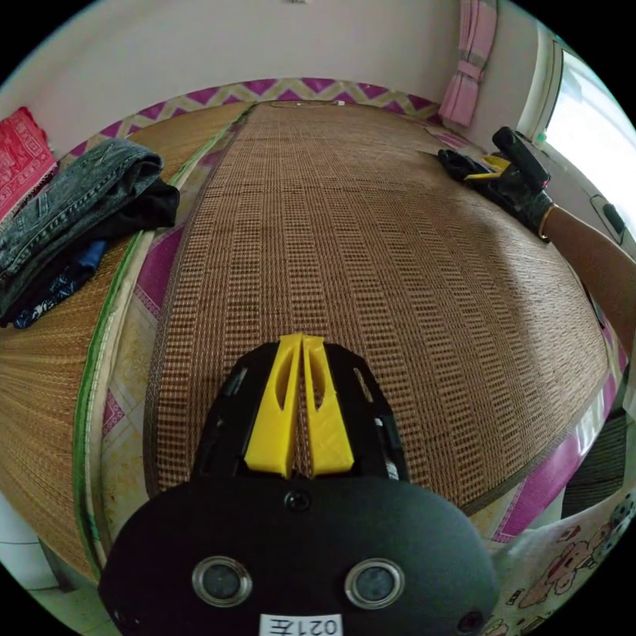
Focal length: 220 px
the spot at (346, 333) → the spot at (380, 148) length (inches):
24.3
the spot at (443, 316) depth (inches):
8.9
lens-to-spot at (346, 333) distance (inches):
8.0
the spot at (380, 148) depth from viewpoint (inches):
20.3
depth reading for the spot at (216, 232) (inches):
10.3
camera range to the spot at (476, 411) (inches):
6.9
the spot at (319, 519) vs the spot at (389, 271) closest:
spot at (319, 519)
dist the spot at (216, 232) to the spot at (389, 271) (inches):
8.9
